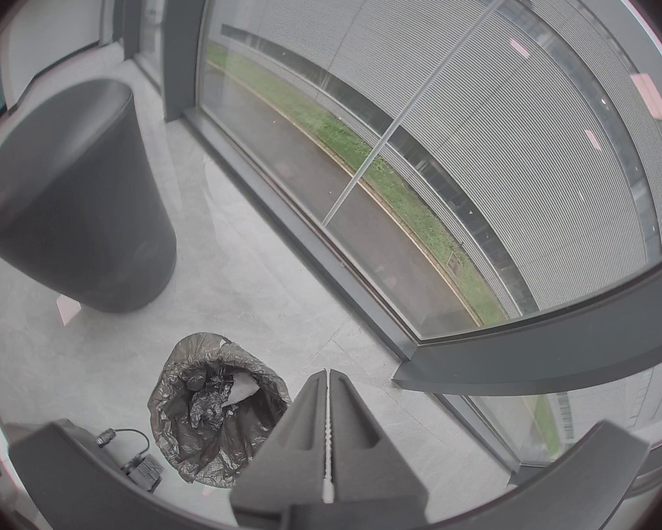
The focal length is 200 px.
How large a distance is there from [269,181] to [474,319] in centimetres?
80.0

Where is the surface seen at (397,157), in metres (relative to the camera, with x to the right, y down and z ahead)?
(0.145, -0.231, 0.398)

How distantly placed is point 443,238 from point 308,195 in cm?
42.2

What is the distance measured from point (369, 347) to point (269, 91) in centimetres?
86.2

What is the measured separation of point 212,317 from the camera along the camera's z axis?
0.49m

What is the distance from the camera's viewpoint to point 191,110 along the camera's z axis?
670 mm

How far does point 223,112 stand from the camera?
0.62 metres

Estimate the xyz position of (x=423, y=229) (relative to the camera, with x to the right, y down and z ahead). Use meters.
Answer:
(0.222, -0.086, 0.459)

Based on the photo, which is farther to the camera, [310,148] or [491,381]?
[310,148]

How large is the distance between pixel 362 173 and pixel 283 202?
0.32m

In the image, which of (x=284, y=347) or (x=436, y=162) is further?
(x=284, y=347)

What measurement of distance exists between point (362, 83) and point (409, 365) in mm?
801

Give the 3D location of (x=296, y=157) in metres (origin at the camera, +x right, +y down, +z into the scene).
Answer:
(-0.104, -0.328, 0.566)

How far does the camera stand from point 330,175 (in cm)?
53.6

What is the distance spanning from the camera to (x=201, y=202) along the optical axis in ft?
1.95

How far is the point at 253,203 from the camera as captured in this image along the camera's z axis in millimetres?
674

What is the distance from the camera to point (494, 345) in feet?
1.34

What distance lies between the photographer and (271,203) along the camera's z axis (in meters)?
0.65

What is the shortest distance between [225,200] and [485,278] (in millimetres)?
811

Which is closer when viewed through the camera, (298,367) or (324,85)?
(324,85)

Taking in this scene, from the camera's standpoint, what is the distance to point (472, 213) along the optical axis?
1.188ft
